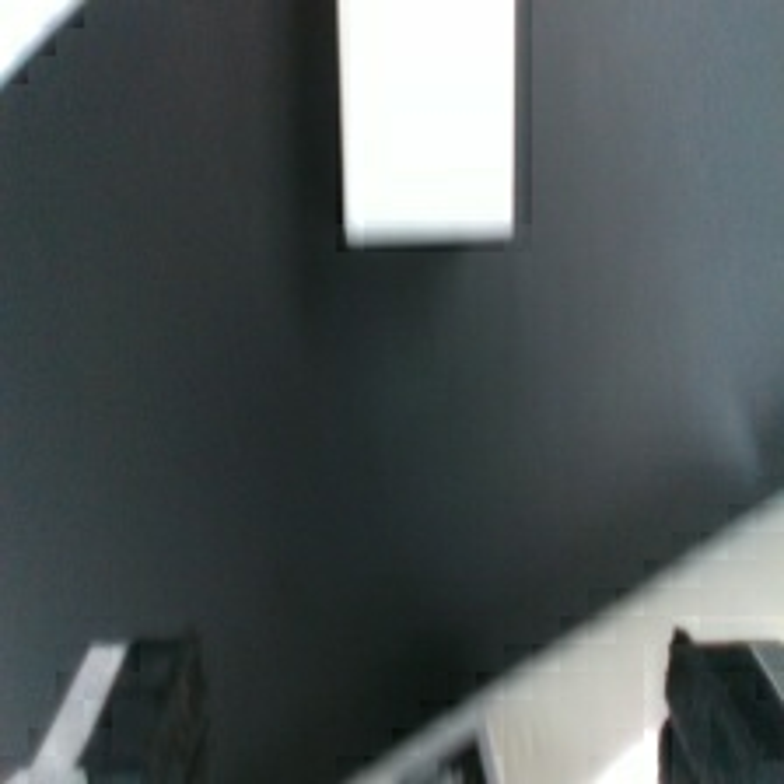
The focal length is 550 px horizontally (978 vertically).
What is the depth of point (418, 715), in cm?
14.0
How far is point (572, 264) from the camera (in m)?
0.132
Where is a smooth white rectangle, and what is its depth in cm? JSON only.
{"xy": [404, 68], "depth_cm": 9.6}
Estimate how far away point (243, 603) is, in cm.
13.5
